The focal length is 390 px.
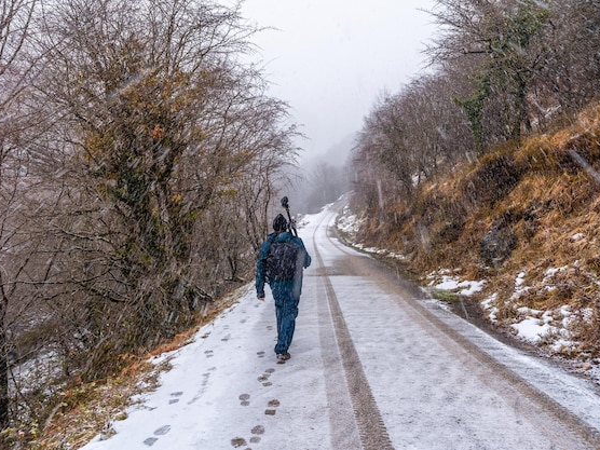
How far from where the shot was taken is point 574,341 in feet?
17.0

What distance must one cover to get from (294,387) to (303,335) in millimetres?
2111

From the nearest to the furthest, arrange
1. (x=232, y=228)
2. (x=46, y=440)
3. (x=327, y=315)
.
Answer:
(x=46, y=440) → (x=327, y=315) → (x=232, y=228)

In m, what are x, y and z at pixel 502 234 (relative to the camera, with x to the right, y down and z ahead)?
(5.40, 0.26, 10.29)

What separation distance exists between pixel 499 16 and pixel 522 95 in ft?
8.03

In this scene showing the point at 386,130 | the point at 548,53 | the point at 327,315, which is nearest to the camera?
the point at 327,315

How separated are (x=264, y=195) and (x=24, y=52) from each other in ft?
53.4

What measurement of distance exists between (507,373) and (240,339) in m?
3.86

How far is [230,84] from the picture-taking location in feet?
30.2

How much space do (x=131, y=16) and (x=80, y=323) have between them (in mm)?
6575

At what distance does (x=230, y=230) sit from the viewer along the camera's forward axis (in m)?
19.3

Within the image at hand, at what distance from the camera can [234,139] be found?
11.4 m

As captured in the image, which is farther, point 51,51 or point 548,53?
point 548,53

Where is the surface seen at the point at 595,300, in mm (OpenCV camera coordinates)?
(4370, 1118, 5672)

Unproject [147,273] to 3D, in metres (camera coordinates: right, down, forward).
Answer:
(-3.21, 1.02, 8.30)

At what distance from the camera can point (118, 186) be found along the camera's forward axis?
8.03 metres

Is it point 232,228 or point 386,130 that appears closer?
point 232,228

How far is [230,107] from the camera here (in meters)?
10.1

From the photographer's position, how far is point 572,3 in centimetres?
1022

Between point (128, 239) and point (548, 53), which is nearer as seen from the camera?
point (128, 239)

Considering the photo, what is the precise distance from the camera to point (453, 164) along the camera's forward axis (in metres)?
21.2

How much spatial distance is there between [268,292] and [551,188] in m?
7.73

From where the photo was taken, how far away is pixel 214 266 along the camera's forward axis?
1671cm
